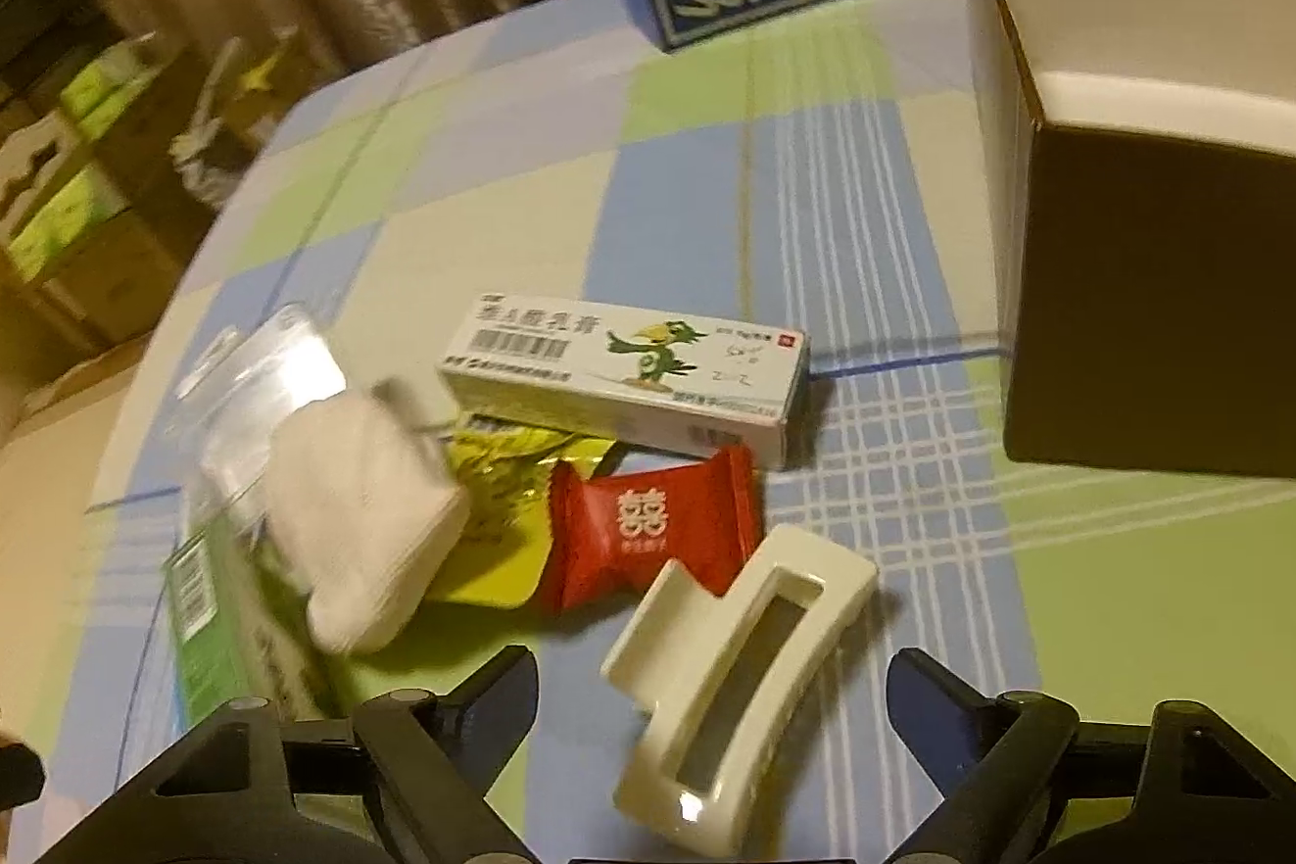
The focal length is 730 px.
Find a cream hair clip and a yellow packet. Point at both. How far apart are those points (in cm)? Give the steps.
Cream hair clip: pixel (763, 620), depth ≈ 18.9 cm
Yellow packet: pixel (508, 493), depth ≈ 22.3 cm
Offset in the image plane ≈ 8.3 cm
Depth offset = 22.3 − 18.9 = 3.4 cm
Distance = √(offset in the image plane² + depth offset²) = √(8.3² + 3.4²) = 9.0 cm
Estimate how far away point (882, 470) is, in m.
0.22
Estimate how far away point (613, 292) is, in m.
0.29
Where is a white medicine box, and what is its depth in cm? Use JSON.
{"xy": [625, 375], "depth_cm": 22.9}
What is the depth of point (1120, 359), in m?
0.16
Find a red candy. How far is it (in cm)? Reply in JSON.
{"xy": [649, 527], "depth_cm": 20.7}
